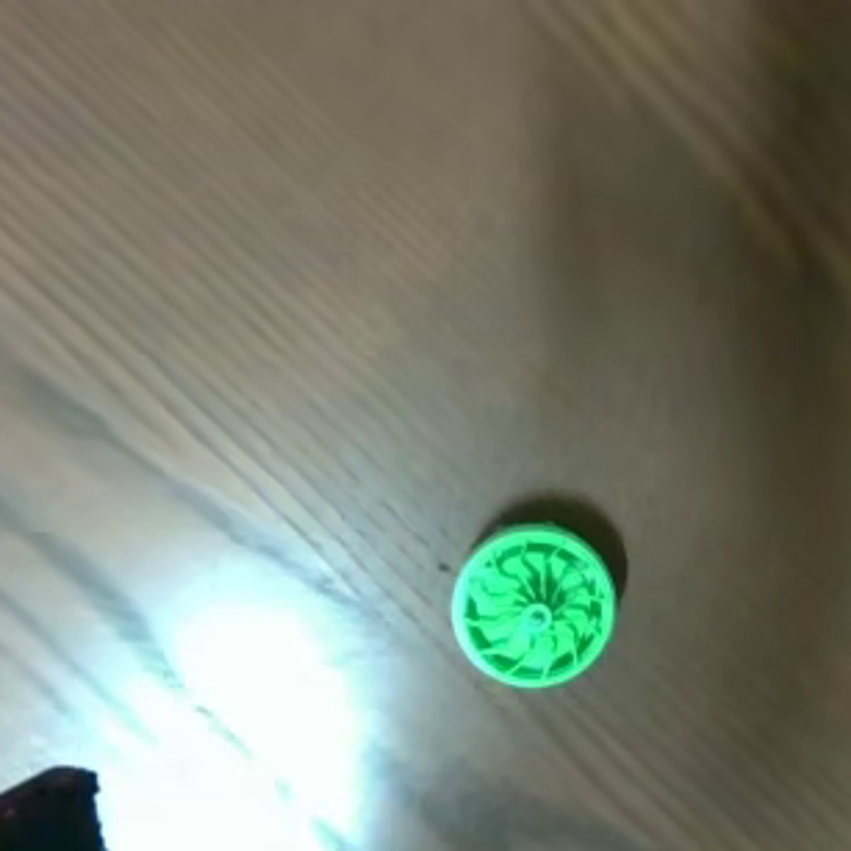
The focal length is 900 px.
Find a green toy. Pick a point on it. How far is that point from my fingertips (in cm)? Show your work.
Where the fingertips would meet: pixel (516, 819), depth ≈ 9.5 cm
Green toy: pixel (533, 600), depth ≈ 28.2 cm
Forward = object depth − fingertip depth = 28.2 − 9.5 = 18.7 cm
Right of the fingertips ≈ 0.3 cm
Down from the fingertips ≈ -0.3 cm
Straight-line distance = √(forward² + right² + down²) = √(18.7² + 0.3² + (-0.3)²) = 18.7 cm
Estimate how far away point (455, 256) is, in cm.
29.2
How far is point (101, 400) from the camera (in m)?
0.291
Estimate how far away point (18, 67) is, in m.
0.277
